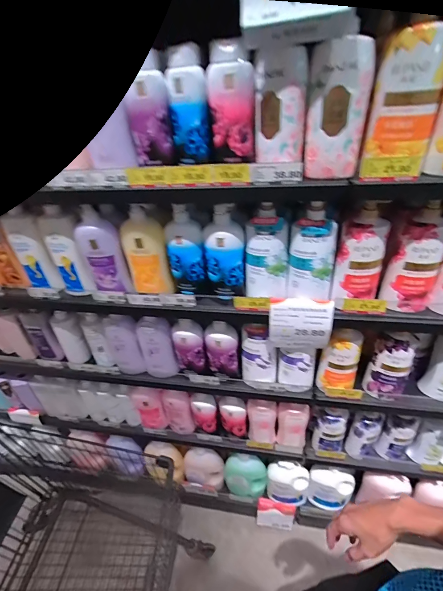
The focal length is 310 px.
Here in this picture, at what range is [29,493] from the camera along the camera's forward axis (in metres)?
1.00

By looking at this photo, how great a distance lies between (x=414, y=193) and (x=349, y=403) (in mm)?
589

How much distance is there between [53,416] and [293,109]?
1.36m

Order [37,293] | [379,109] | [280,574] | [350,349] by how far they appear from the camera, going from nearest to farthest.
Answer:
[379,109]
[350,349]
[37,293]
[280,574]

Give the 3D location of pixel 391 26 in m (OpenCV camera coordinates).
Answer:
(0.310, -0.490, 0.556)

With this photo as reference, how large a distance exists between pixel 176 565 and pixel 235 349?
35.59 inches

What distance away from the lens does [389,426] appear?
977mm

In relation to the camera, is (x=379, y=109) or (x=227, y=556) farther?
(x=227, y=556)

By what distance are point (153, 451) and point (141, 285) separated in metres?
0.84

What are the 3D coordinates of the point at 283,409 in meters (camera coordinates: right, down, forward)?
(0.202, 0.371, 0.995)

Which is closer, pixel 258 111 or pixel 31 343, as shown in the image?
pixel 258 111

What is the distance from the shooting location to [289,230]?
0.66m

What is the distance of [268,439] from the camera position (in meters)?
1.08

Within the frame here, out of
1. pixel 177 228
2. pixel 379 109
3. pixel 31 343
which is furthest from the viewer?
pixel 31 343

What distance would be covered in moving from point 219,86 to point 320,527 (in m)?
1.55

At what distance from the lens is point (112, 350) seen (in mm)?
977

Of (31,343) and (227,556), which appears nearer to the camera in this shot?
(31,343)

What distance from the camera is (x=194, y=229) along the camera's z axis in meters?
0.71

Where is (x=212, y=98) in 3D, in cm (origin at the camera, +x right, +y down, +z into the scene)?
(-1.6, -33.8, 52.5)

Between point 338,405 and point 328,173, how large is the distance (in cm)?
65.8

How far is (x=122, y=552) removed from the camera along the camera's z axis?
36.39 inches

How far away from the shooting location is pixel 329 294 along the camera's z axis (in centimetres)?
70.2

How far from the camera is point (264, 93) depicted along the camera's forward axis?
0.52m
